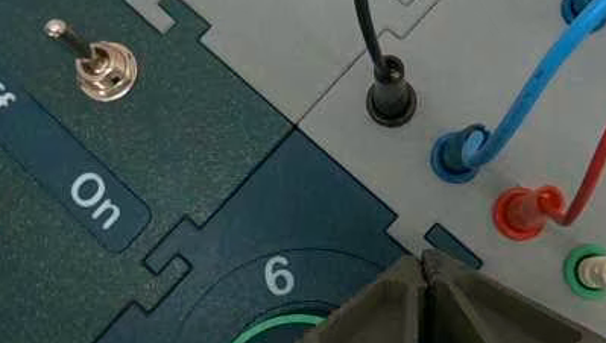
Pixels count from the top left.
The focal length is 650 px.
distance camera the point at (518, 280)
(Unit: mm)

The point at (518, 280) sits about 161 millimeters away.

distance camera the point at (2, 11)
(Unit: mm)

The point at (2, 11) sits about 192 millimeters away.

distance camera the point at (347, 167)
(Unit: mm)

The point at (347, 167) sits about 172 millimeters away.

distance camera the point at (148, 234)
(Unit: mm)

The point at (148, 234) sits about 176 millimeters away.

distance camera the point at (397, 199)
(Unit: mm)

The point at (397, 199) sits about 169 millimeters away.

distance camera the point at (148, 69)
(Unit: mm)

The point at (148, 69) sits about 183 millimeters away.

